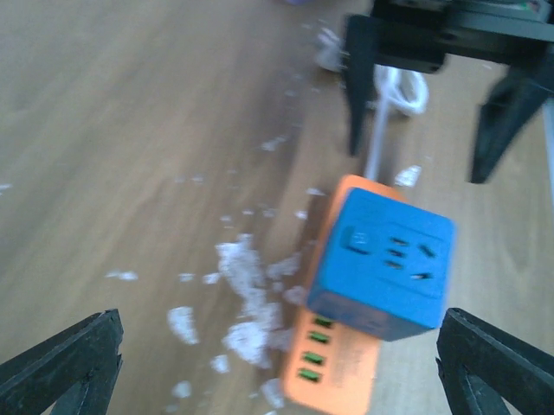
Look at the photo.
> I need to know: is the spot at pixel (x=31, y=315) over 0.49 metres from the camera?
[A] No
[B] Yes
A
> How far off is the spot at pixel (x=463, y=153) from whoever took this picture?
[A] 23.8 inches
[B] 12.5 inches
B
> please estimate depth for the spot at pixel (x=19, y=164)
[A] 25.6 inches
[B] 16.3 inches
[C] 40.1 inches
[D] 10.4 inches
D
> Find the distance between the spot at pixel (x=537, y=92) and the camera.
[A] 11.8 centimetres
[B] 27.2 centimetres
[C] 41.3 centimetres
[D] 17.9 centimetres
D
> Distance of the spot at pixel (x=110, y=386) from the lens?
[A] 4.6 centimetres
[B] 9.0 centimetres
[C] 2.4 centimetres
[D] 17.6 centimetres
B
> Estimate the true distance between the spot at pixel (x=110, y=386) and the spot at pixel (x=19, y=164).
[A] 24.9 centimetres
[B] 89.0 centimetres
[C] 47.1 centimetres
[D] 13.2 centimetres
A
